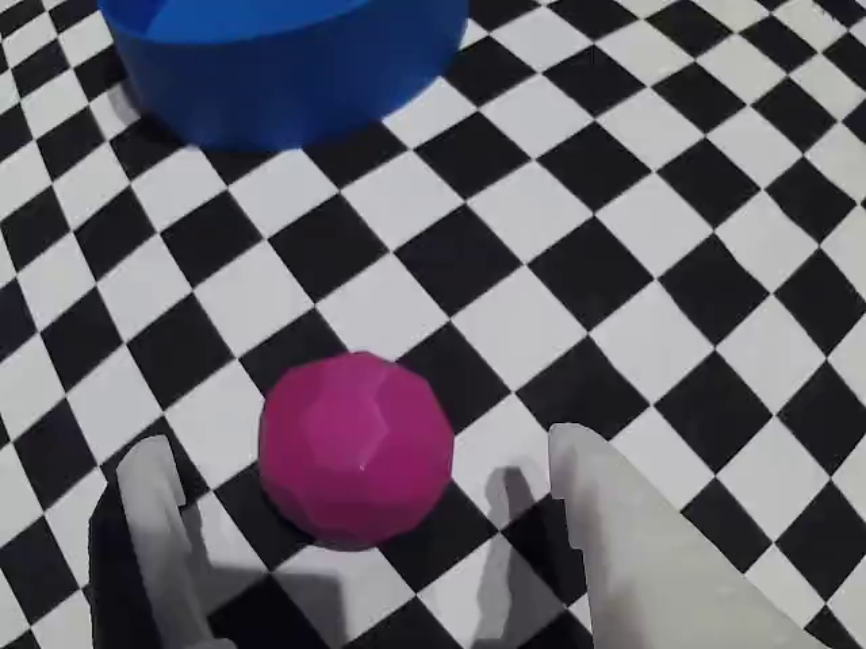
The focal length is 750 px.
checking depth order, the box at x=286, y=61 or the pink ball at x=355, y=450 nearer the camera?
The pink ball
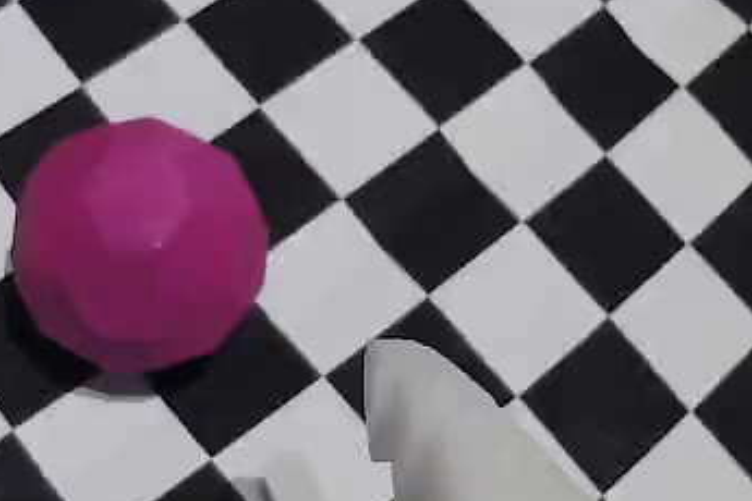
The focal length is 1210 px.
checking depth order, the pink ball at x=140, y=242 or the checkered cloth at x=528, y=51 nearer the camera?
The pink ball
